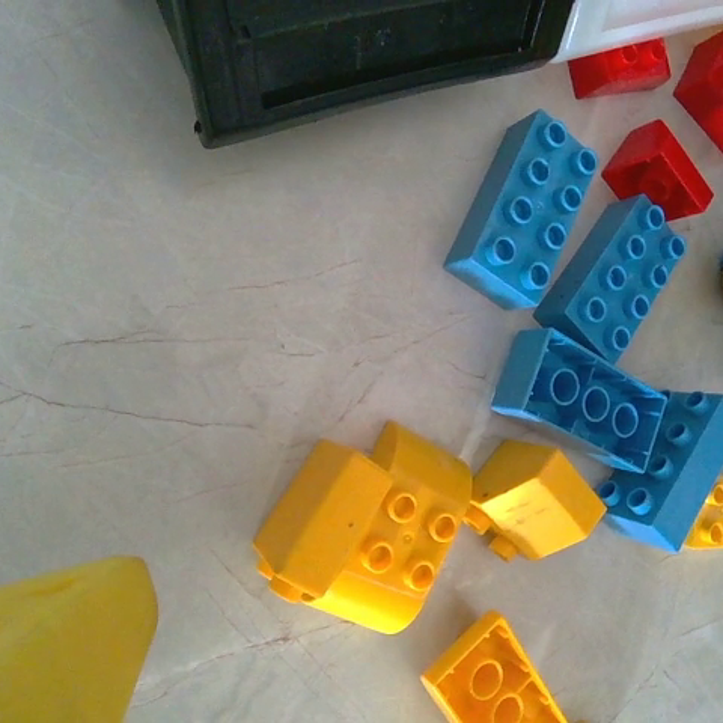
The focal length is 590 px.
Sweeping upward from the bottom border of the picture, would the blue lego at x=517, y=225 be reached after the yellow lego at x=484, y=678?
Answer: Yes.
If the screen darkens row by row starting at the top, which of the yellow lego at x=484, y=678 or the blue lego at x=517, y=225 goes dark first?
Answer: The blue lego.
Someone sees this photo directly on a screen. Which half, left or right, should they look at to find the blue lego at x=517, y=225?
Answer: Right.
